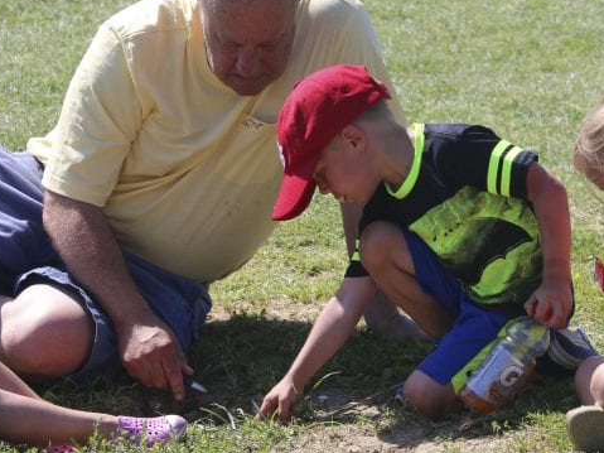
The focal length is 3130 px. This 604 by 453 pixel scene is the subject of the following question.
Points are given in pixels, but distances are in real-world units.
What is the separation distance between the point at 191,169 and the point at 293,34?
64 cm

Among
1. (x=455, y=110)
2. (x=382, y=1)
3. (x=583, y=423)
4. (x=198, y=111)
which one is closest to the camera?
(x=583, y=423)

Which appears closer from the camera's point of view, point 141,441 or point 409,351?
point 141,441

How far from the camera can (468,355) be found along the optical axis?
8148 millimetres

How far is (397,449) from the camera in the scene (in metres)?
7.83

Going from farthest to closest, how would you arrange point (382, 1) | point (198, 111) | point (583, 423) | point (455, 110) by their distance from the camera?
point (382, 1) > point (455, 110) > point (198, 111) > point (583, 423)

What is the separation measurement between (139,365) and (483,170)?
116cm

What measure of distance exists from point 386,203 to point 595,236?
2.72 metres

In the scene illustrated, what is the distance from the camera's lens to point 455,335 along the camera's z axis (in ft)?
27.0

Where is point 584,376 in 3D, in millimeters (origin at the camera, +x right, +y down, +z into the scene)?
(709, 377, 7886)

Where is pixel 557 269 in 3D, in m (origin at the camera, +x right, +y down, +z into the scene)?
(0.64, 0.11, 7.87)

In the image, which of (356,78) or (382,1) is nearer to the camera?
(356,78)

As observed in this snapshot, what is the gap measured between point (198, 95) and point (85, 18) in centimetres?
672

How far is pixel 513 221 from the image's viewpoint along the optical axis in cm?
807

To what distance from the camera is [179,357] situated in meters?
8.51

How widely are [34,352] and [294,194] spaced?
2.88 ft

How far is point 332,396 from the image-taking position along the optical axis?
8678 millimetres

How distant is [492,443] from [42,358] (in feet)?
4.36

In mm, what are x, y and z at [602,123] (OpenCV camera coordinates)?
(727, -251, 7600)

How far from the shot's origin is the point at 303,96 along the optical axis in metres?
7.69

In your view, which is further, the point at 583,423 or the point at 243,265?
the point at 243,265

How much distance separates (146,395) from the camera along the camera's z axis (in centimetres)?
873

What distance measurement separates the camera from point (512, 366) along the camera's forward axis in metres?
8.04
